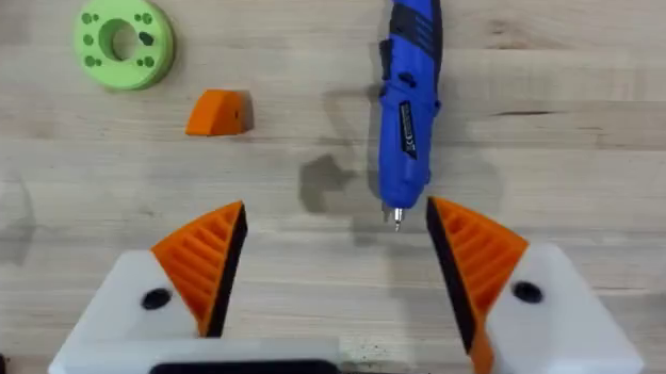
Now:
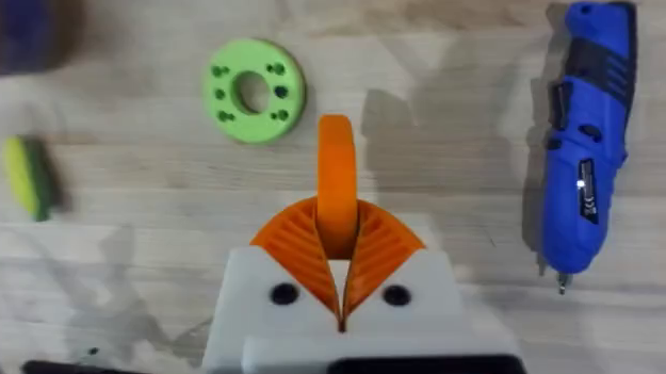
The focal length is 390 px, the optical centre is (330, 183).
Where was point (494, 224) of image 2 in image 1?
[345, 173]
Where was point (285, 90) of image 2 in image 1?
[150, 37]
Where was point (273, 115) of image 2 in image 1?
[139, 62]
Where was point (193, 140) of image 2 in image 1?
[64, 88]
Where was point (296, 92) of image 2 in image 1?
[163, 40]
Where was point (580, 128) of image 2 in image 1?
[399, 76]
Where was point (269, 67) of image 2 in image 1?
[137, 16]
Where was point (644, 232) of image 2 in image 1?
[465, 179]
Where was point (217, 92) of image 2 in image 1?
[86, 38]
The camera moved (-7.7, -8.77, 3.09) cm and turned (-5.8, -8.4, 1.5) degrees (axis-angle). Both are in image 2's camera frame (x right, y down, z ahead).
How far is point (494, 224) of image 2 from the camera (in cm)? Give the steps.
Same point in image 1: (345, 173)
Lens distortion: small
With the camera's turn undone = (345, 173) rotated by (5.8, 8.4, -1.5) degrees = (403, 132)
Parallax in y = 132 − 224 = -92 px
Pixels from centre = 132 − 183 = -51 px
Depth = (focal length × move down − pixels from centre × move ahead) / parallax = (390 × (-8.77) − (-51) × 3.09) / (-92) = (-3420.3 − (-157.59)) / (-92) = -3262.71 / (-92) = 35.5 cm
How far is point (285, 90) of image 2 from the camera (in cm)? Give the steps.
Same point in image 1: (150, 37)
Lens distortion: small
With the camera's turn undone = (150, 37) rotated by (5.8, 8.4, -1.5) degrees = (205, 4)
Parallax in y = 4 − 90 = -86 px
Pixels from centre = 4 − 183 = -179 px
Depth = (focal length × move down − pixels from centre × move ahead) / parallax = (390 × (-8.77) − (-179) × 3.09) / (-86) = (-3420.3 − (-553.11)) / (-86) = -2867.19 / (-86) = 33.3 cm
